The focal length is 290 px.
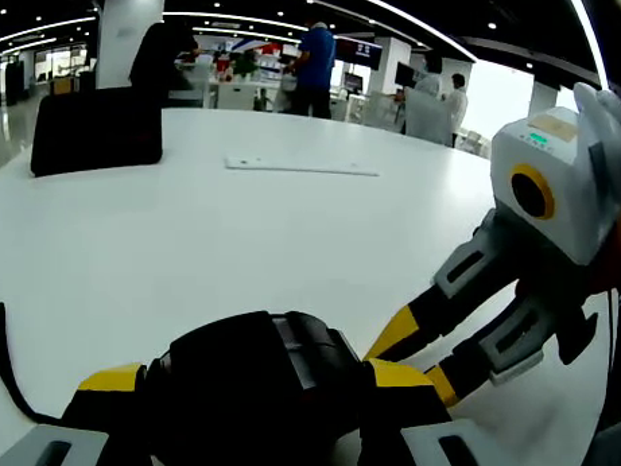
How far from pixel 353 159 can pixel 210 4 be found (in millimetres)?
6148

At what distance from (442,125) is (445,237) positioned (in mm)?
1466

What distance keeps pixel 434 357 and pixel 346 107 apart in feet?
11.07

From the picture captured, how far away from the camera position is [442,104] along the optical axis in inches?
59.00

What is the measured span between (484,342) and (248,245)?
0.694 feet

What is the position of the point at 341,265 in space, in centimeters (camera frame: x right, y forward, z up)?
(2.9, 26.9, -3.1)

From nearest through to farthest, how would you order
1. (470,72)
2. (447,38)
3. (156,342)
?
(156,342), (447,38), (470,72)

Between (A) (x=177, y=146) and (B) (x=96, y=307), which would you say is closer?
(B) (x=96, y=307)

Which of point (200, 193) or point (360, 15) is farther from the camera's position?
point (360, 15)

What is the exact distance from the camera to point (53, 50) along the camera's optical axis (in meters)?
3.07

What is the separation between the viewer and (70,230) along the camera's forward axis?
213 millimetres

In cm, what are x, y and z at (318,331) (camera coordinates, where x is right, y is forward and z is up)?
(0.3, 9.6, -3.4)

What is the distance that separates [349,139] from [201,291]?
723 millimetres

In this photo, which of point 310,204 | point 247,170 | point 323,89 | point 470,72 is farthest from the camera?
point 470,72

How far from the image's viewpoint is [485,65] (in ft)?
13.80

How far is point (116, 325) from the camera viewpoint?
15.2 centimetres

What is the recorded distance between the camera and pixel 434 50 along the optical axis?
4873 millimetres

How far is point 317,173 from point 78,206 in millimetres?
365

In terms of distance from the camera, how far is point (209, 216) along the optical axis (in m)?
0.29

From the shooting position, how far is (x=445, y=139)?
1553 millimetres

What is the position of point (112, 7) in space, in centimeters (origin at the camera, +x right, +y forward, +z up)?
(-317.3, 282.9, 389.5)

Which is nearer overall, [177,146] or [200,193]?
[200,193]

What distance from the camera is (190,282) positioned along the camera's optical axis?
8.14 inches
